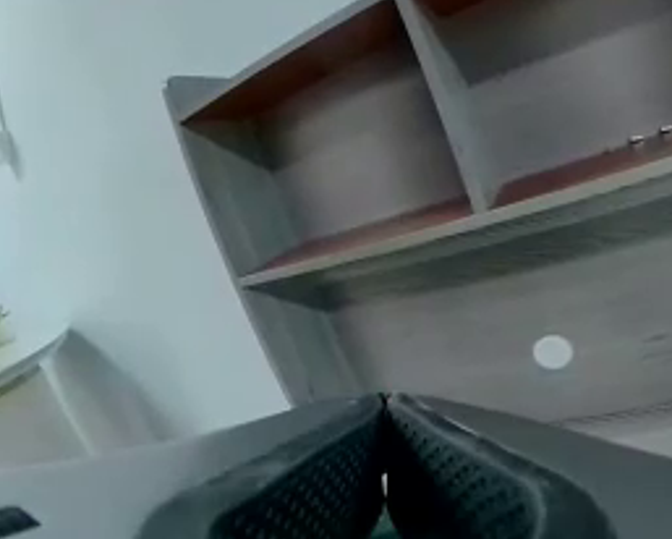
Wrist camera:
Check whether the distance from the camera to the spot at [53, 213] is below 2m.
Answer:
yep
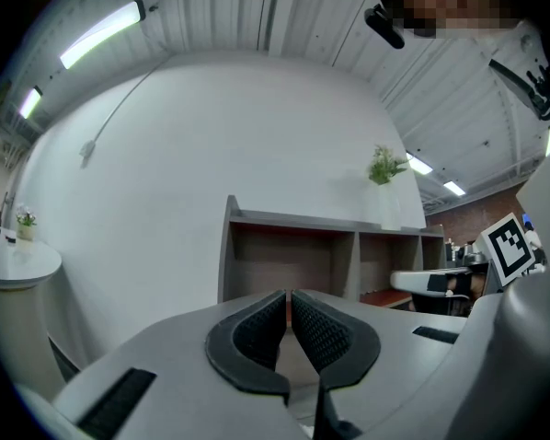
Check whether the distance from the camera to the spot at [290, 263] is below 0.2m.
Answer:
nope
